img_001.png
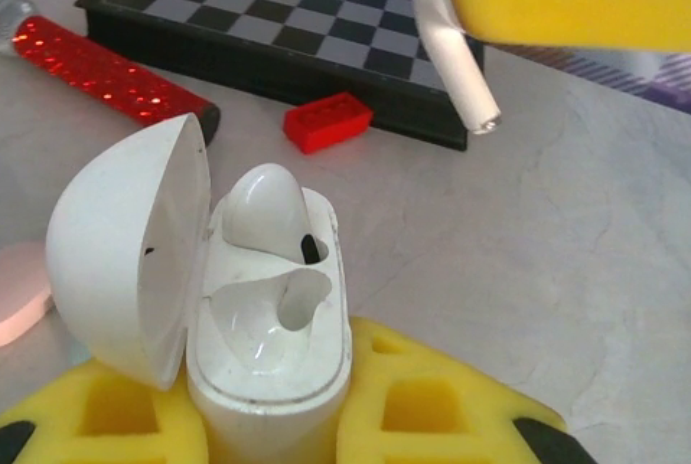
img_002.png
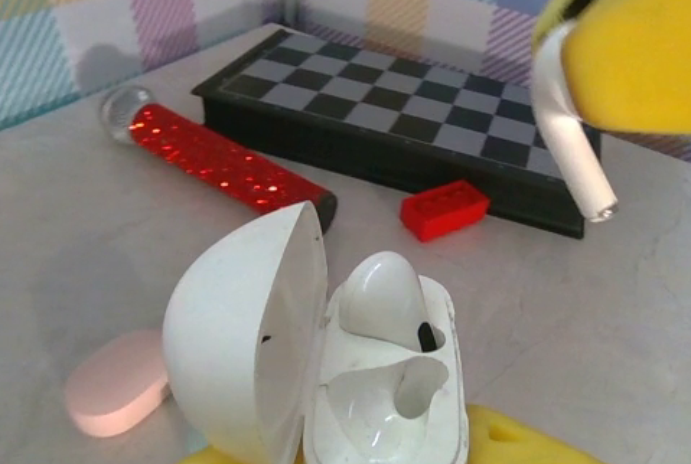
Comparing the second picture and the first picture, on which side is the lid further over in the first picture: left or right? left
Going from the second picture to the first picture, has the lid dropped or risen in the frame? risen
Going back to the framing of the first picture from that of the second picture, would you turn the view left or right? right
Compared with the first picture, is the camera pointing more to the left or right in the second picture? left
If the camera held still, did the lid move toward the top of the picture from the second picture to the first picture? yes
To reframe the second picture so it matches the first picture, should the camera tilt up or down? down
